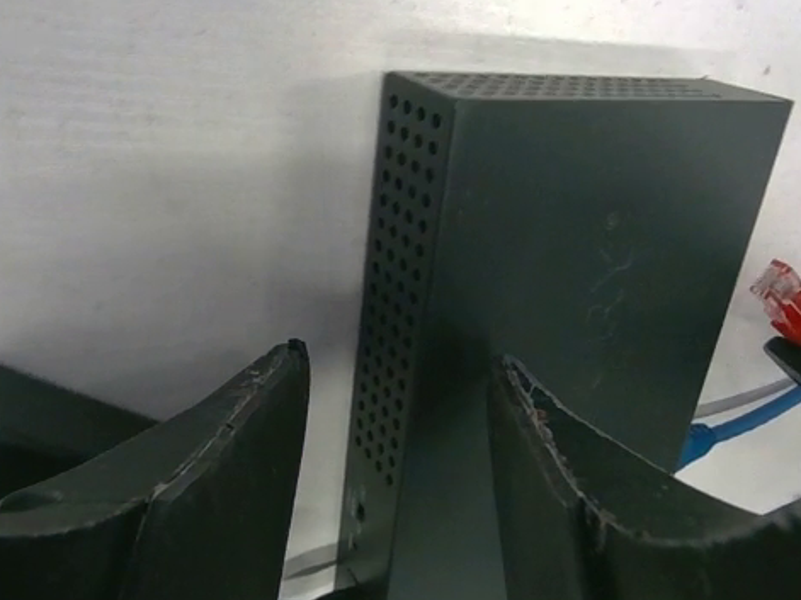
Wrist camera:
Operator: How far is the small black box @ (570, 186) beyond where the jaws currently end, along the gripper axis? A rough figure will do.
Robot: Close to 3 cm.
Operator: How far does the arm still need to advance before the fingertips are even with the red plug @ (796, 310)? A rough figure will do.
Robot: Looks like 5 cm.
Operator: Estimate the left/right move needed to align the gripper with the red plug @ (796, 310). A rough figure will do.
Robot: For the red plug @ (796, 310): 11 cm to the right.
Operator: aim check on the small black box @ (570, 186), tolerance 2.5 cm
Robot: nope
